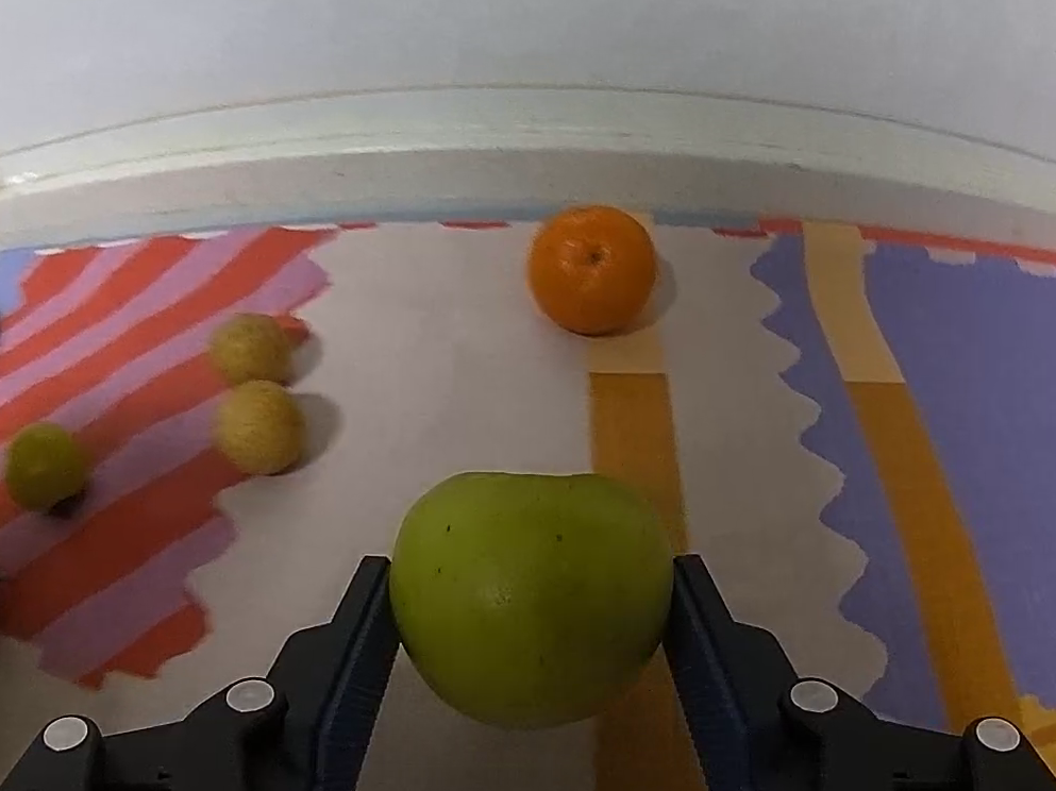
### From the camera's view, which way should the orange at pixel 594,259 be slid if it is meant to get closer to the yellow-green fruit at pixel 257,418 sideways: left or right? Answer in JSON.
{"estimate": "left"}

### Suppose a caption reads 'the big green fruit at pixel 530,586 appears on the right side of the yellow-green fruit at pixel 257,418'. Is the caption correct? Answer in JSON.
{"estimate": "yes"}

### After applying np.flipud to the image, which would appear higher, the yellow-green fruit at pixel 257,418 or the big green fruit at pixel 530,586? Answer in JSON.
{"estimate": "the big green fruit"}

